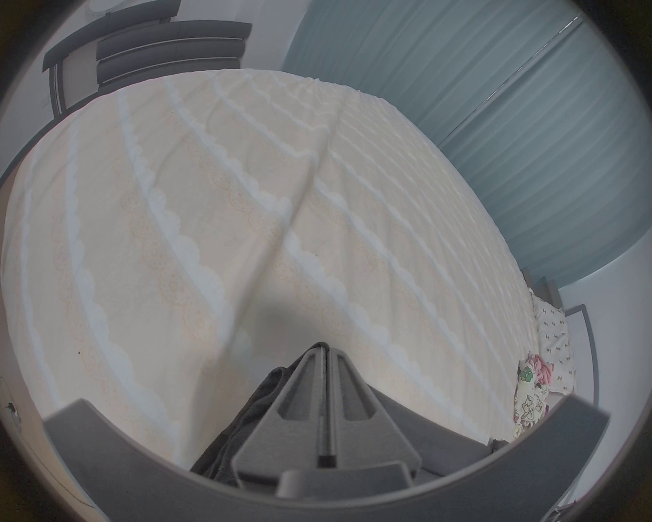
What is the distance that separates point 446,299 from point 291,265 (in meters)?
0.21

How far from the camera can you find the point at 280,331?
109 millimetres

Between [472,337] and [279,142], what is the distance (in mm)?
386

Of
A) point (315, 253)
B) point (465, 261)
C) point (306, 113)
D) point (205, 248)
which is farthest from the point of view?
point (465, 261)

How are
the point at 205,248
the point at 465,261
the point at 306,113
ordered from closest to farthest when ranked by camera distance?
the point at 205,248 → the point at 306,113 → the point at 465,261

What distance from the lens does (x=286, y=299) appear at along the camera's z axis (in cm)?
11.9

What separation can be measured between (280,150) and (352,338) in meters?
0.21

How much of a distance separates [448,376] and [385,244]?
0.18 metres

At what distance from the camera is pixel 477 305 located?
254mm

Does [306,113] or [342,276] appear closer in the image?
[342,276]

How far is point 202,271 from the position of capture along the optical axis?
100 millimetres

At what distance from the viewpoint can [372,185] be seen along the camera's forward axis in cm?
23.1

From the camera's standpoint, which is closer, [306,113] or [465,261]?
[306,113]

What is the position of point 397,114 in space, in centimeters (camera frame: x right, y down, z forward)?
(36.9, -75.8, 70.6)

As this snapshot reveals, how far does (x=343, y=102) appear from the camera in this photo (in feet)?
1.22

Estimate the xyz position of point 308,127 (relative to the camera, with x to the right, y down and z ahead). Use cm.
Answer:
(-2.6, -19.8, 22.4)

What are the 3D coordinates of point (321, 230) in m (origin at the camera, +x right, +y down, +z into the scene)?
(-0.004, -0.028, 0.156)

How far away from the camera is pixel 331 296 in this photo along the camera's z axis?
5.33 inches

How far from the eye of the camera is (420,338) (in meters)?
0.16

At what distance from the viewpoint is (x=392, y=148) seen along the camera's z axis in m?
0.36

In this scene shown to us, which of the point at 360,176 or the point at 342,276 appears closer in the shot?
the point at 342,276

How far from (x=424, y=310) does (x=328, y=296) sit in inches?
4.84

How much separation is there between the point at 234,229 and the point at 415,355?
197 mm
